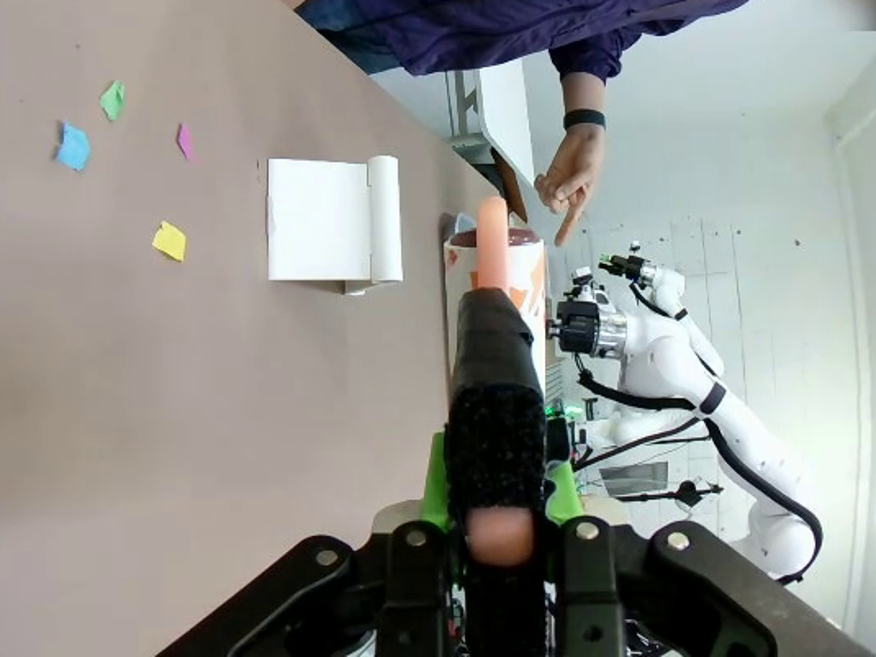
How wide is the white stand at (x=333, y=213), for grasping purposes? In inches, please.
roughly 4.3in
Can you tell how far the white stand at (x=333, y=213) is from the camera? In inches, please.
roughly 19.1in
